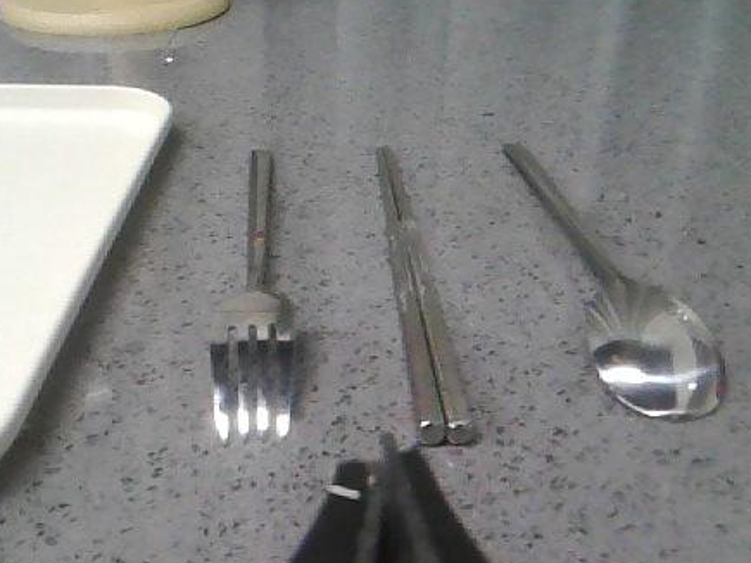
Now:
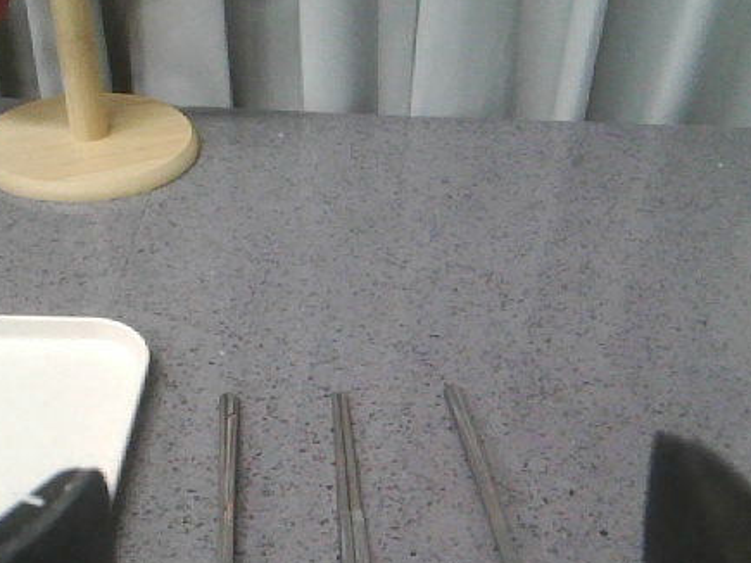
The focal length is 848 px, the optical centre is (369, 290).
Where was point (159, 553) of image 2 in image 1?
[182, 256]
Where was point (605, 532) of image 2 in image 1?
[702, 241]
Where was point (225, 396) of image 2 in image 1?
[256, 151]
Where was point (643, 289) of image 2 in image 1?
[720, 81]
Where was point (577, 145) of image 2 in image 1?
out of view
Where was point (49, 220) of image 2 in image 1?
[71, 46]
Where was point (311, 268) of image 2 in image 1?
[350, 74]
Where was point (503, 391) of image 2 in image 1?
[570, 148]
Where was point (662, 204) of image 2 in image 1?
[732, 30]
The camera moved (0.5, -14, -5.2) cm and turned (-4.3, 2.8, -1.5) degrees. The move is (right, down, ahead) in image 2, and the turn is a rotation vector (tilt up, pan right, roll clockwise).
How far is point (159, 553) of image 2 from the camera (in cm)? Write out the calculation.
In image 1: (182, 256)
Lens distortion: small
With the camera's turn undone = (182, 256) rotated by (4.3, -2.8, 1.5) degrees = (139, 186)
Parallax in y = 186 - 553 = -367 px
Pixels from centre = 186 - 290 = -104 px
Depth = (focal length * move down - pixels from centre * move ahead) / parallax = (848 * (-14) - (-104) * (-5.2)) / (-367) = (-11872 - 540.8) / (-367) = -12412.8 / (-367) = 33.8 cm
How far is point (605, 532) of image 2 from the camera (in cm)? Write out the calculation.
In image 1: (702, 241)
Lens distortion: small
With the camera's turn undone = (702, 241) rotated by (4.3, -2.8, 1.5) degrees = (659, 186)
Parallax in y = 186 - 532 = -346 px
Pixels from centre = 186 - 290 = -104 px
Depth = (focal length * move down - pixels from centre * move ahead) / parallax = (848 * (-14) - (-104) * (-5.2)) / (-346) = (-11872 - 540.8) / (-346) = -12412.8 / (-346) = 35.9 cm
